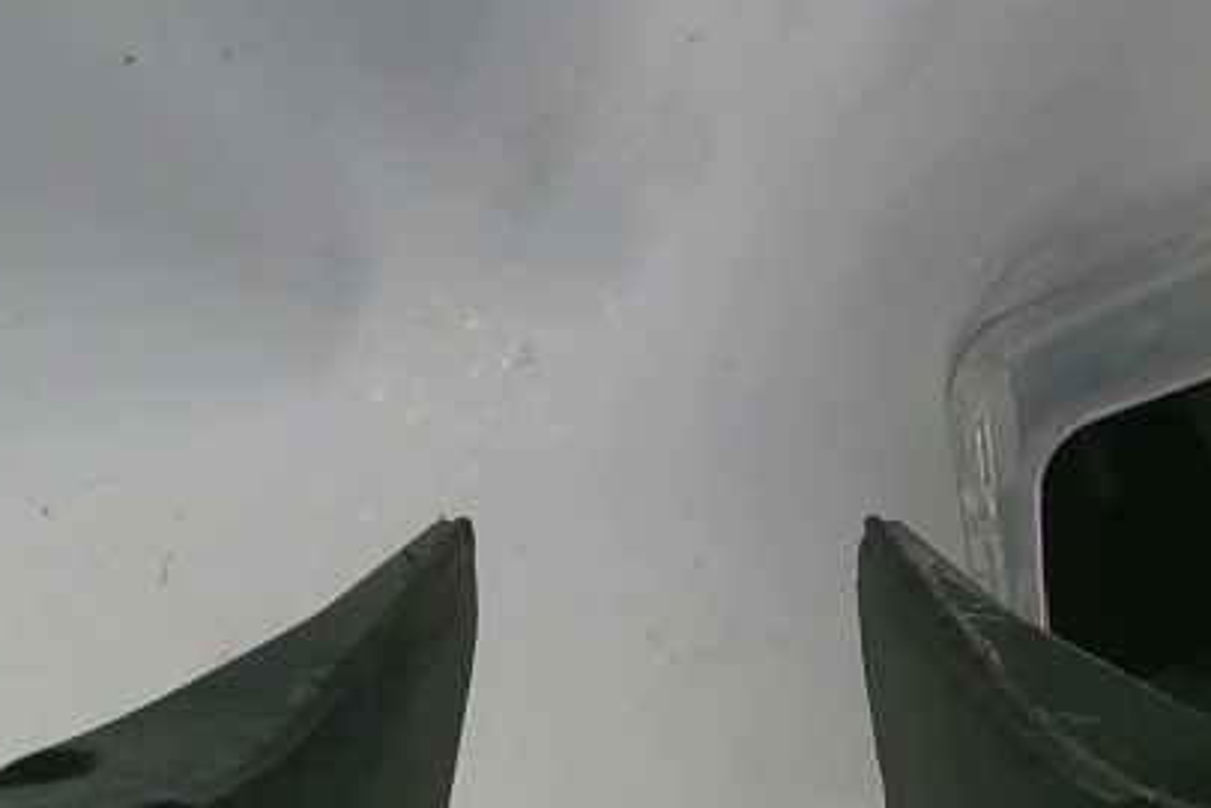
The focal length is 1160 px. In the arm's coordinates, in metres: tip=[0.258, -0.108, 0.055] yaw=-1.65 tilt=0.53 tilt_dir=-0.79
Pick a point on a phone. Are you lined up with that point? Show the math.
Phone: at (1191, 483)
Going straight down, the gripper lands at: (560, 384)
Error right in the picture ≈ 0.118 m
Error up in the picture ≈ -0.036 m
Picture right, in the arm's axes = (cos(yaw), sin(yaw)) = (cos(-1.65), sin(-1.65)) = (-0.079, -0.997)
Picture up, in the arm's axes = (-sin(yaw), cos(yaw)) = (0.997, -0.079)
Move = error right × picture right + error up × picture up = 0.118 × (-0.079, -0.997) + (-0.036) × (0.997, -0.079) = (-0.045, -0.115) m
Target = tip + move = (0.258, -0.108) + (-0.045, -0.115) = (0.213, -0.223) m
Length of the move = √((-0.045)² + (-0.115)²) = 0.123 m
Lined up (within 0.02 m)? 0.123 ≥ 0.02, so no
